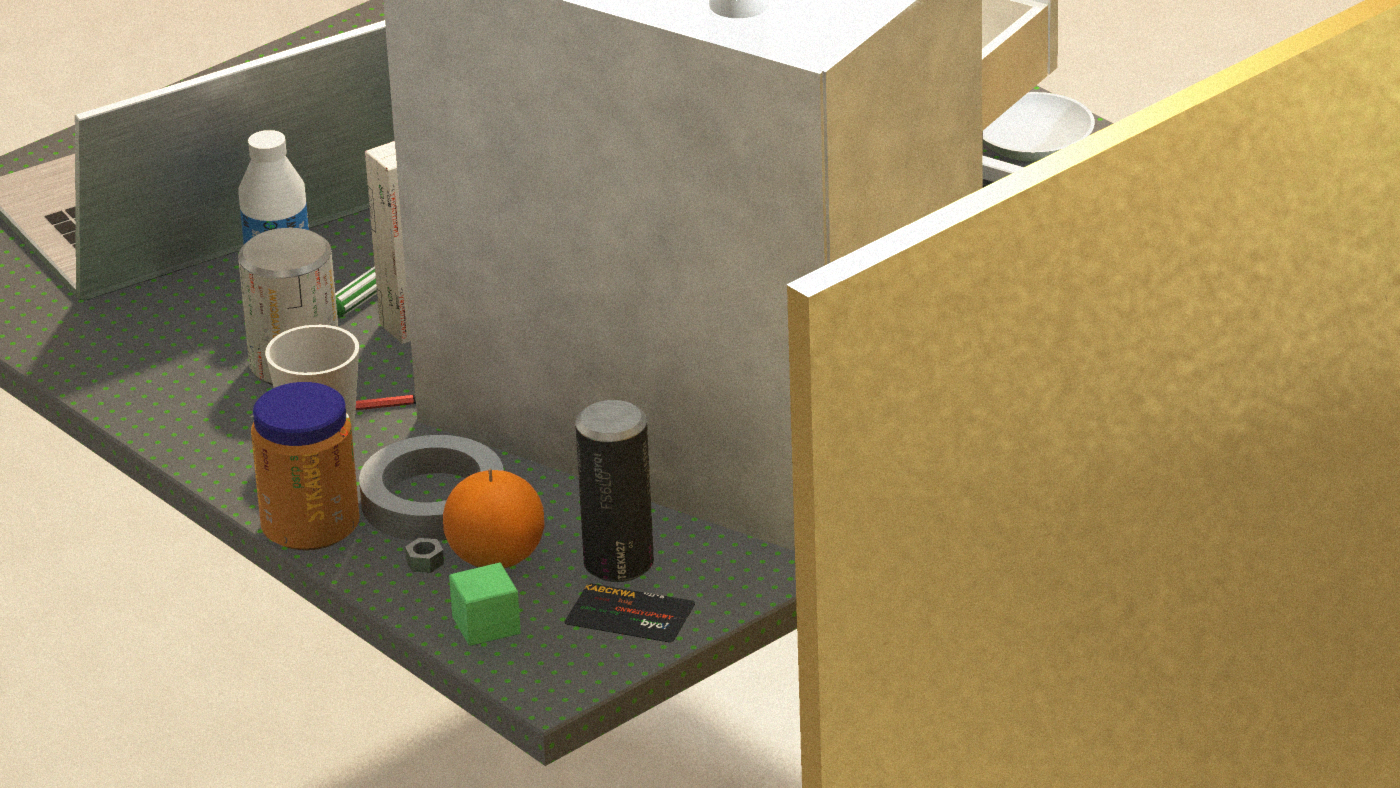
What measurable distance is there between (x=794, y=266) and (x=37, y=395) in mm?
719

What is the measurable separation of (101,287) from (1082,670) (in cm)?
104.2

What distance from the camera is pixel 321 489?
3560mm

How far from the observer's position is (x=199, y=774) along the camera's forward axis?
15.198 ft

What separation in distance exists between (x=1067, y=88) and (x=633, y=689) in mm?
2413

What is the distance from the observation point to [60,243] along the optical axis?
396.7 centimetres

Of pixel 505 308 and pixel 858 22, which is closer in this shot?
pixel 858 22

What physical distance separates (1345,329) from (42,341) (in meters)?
1.136

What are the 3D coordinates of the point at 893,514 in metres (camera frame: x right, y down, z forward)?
(0.125, 0.078, 3.043)

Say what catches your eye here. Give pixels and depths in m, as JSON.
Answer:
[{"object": "cube", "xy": [485, 604], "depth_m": 3.466}, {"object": "bowl", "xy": [1039, 127], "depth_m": 4.089}]

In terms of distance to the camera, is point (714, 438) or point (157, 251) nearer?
point (714, 438)

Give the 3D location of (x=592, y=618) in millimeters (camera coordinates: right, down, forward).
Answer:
(-80, 167, 3504)

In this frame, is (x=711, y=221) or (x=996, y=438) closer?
(x=996, y=438)

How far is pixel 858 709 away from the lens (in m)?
3.100

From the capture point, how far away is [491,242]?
11.790 ft

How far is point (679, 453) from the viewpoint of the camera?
358.9 cm

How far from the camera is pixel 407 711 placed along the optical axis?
470.7cm

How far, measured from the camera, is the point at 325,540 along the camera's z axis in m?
3.585
